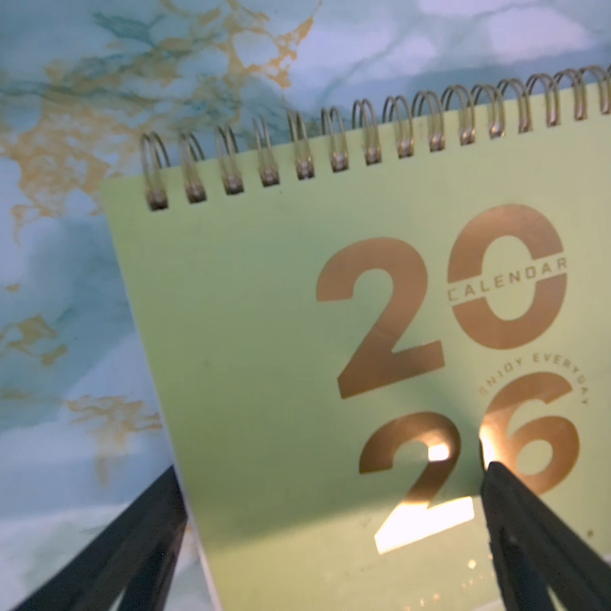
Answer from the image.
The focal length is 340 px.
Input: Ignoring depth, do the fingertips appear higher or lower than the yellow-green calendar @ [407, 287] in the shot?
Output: lower
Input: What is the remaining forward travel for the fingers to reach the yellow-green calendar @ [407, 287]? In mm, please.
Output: 22
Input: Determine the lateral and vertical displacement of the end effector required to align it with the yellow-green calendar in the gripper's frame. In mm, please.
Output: 21 to the right, 45 up
